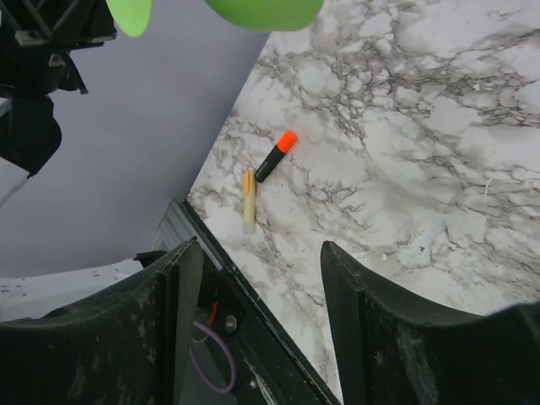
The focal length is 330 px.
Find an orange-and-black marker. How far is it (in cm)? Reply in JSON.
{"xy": [289, 138], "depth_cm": 55.7}
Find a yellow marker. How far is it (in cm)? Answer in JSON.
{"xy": [250, 183], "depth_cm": 60.3}
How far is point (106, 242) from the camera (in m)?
0.779
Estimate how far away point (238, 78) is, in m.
0.756
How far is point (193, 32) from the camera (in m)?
0.662
